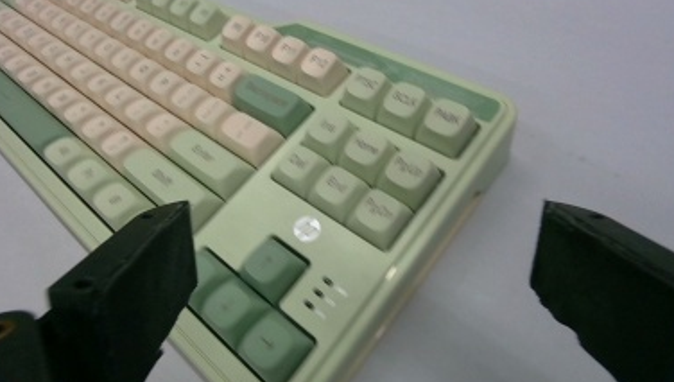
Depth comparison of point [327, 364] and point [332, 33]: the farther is point [332, 33].
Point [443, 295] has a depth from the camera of 0.15 m.
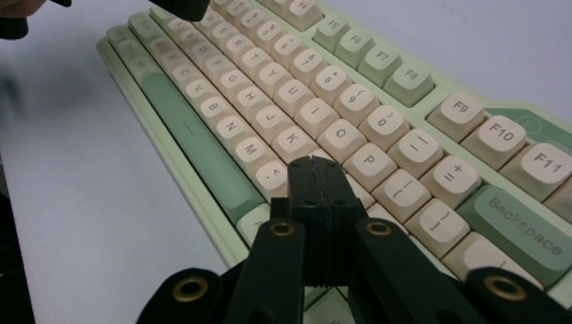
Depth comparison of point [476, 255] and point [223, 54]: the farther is point [223, 54].
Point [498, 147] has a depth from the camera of 0.12 m.
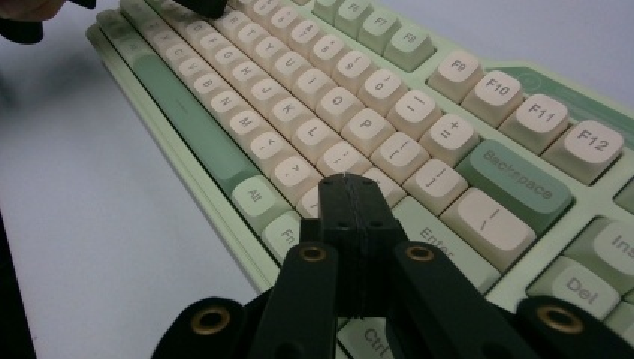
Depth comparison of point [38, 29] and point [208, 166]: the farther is point [38, 29].
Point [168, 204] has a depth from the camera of 0.17 m.
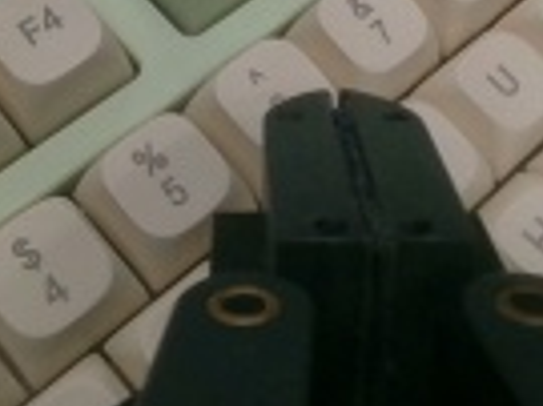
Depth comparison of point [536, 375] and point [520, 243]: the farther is point [520, 243].
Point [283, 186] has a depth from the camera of 0.08 m.
